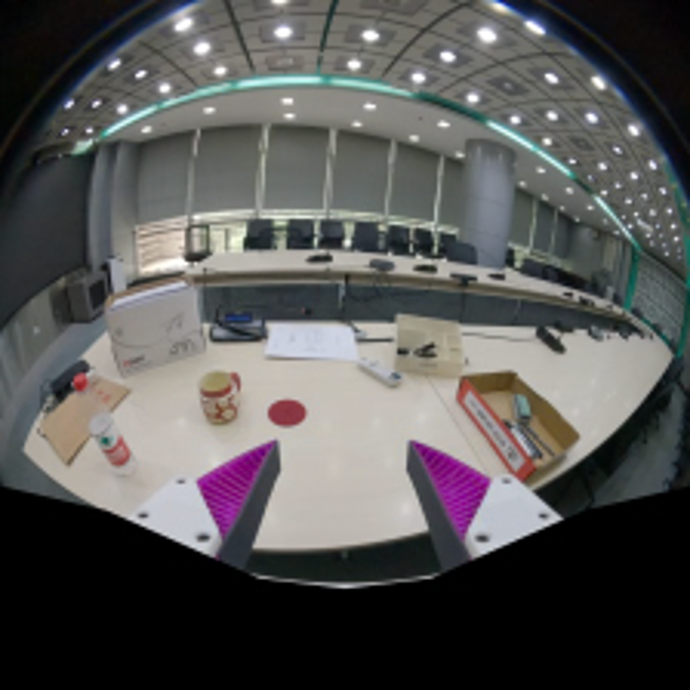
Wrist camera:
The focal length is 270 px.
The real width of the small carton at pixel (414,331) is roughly 0.212 m.
